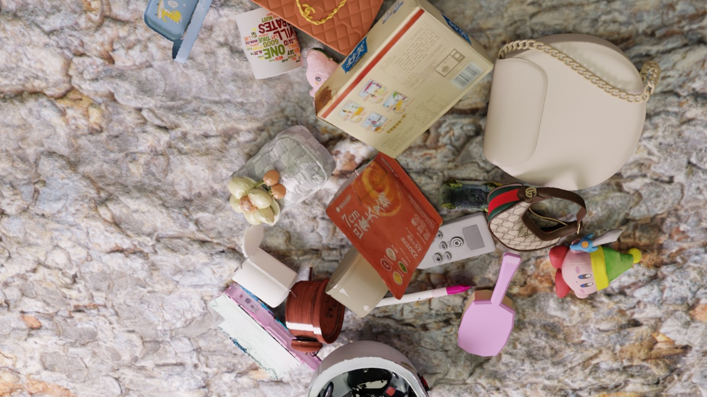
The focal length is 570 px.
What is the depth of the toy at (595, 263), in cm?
93.1
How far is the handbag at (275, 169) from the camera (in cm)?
90.5
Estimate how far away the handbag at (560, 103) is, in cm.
79.9
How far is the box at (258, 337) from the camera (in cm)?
112.3
